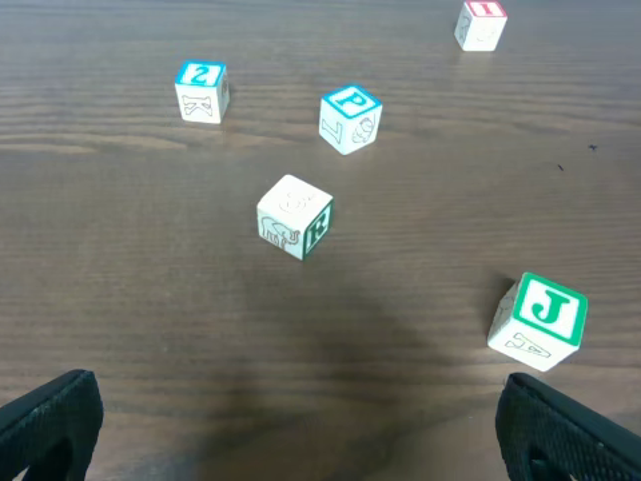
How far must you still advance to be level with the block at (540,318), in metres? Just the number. 0.088
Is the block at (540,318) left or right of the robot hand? right
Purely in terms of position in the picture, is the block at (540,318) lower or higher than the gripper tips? higher
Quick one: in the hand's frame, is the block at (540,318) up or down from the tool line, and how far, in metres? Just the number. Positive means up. -0.044
